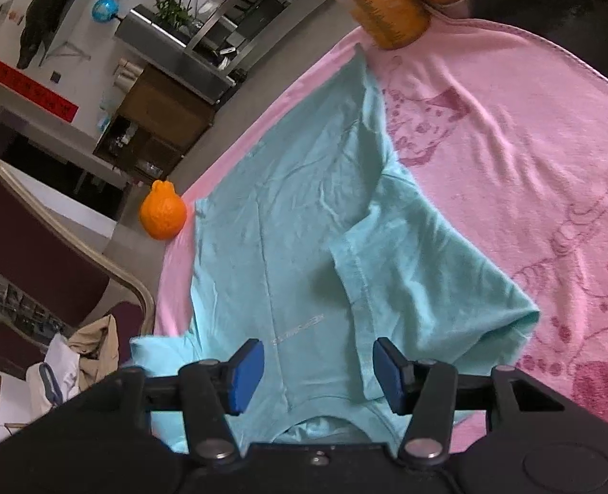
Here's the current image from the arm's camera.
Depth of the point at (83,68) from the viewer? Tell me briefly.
I'd say 2.062 metres.

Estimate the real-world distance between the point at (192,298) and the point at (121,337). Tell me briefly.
The distance is about 0.227 metres.

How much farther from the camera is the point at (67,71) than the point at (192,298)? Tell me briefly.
By about 1.573 metres.

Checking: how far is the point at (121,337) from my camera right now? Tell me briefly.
Its depth is about 0.575 metres.

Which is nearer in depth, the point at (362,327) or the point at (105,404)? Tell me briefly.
The point at (105,404), by the look of it.

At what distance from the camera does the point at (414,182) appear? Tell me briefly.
That's 0.287 metres.

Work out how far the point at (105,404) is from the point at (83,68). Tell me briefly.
Somewhere around 2.932 metres.

